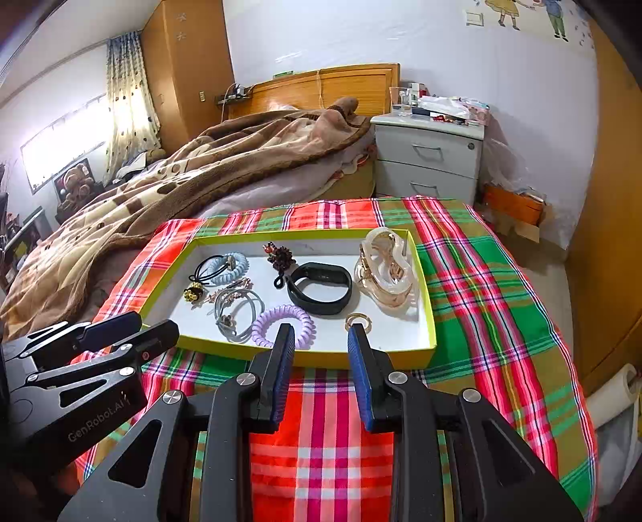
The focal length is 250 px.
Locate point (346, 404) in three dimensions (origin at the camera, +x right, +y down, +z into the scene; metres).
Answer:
(0.020, 0.098, 0.161)

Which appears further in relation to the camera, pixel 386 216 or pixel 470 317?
pixel 386 216

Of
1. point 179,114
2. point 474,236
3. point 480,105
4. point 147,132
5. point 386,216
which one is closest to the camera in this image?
point 474,236

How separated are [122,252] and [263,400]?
54.5 cm

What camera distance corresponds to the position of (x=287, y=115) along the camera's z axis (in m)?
1.064

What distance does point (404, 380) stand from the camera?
7.6 centimetres

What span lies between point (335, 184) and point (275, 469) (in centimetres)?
78.2

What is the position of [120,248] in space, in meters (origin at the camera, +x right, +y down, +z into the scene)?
(-0.435, -0.046, 0.412)

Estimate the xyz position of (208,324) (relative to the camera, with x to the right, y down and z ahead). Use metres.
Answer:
(-0.112, 0.056, 0.230)

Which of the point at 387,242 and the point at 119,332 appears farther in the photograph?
the point at 387,242

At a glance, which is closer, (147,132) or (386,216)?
(386,216)

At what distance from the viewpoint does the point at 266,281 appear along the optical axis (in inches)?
10.63

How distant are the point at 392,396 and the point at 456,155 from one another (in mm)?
833

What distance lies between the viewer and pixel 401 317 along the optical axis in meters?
0.213

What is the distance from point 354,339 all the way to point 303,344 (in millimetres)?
104

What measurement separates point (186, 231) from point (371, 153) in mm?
771

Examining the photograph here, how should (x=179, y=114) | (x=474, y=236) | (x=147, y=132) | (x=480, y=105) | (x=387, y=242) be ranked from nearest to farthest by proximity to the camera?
1. (x=387, y=242)
2. (x=474, y=236)
3. (x=480, y=105)
4. (x=179, y=114)
5. (x=147, y=132)

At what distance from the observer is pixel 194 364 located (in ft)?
0.650

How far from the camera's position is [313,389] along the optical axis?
6.82 inches

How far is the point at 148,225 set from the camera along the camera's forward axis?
47.7 cm

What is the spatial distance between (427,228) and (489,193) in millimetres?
805

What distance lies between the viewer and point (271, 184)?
60.5cm

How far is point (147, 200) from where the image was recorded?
2.275 ft
